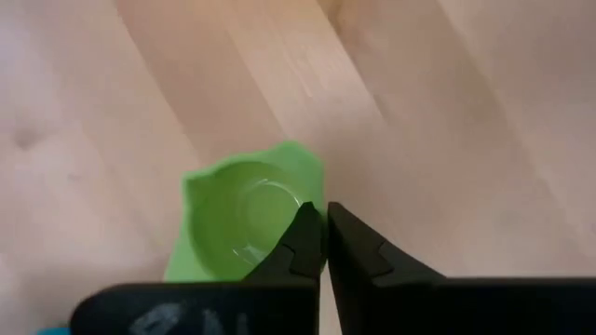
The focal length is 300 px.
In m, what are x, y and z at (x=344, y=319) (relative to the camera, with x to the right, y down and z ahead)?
(0.012, 0.042, 0.082)

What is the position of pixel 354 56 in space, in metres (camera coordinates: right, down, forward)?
(0.027, -0.054, 0.147)

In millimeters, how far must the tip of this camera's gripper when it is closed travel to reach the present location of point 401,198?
55

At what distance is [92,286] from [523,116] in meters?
0.25

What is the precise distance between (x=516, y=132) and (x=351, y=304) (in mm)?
119

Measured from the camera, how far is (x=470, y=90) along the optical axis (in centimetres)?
14.0

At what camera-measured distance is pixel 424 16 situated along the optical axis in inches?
5.56

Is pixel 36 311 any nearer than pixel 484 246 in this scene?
No

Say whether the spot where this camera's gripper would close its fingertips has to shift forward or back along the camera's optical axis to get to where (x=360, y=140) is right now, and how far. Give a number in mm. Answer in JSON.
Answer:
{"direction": "forward", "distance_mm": 40}

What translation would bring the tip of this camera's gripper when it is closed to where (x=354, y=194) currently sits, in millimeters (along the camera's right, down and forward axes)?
(17, -5, 42)

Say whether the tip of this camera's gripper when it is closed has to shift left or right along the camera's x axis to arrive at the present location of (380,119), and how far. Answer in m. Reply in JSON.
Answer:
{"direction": "right", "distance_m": 0.029}

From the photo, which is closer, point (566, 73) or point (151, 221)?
point (566, 73)

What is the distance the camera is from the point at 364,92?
147mm

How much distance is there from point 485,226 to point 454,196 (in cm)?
2.0

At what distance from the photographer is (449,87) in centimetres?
14.1

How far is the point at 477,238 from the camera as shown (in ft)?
0.47

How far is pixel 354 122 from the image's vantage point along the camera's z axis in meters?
0.15

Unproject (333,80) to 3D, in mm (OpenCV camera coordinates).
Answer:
(17, -42, 149)

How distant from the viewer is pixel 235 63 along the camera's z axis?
0.511ft

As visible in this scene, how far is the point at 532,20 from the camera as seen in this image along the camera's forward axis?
13.5cm

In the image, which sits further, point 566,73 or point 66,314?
point 66,314

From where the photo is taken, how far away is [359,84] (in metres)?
0.15

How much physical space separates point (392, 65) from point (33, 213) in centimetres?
22.0

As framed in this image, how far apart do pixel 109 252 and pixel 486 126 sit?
0.691ft

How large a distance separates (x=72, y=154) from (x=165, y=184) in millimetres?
60
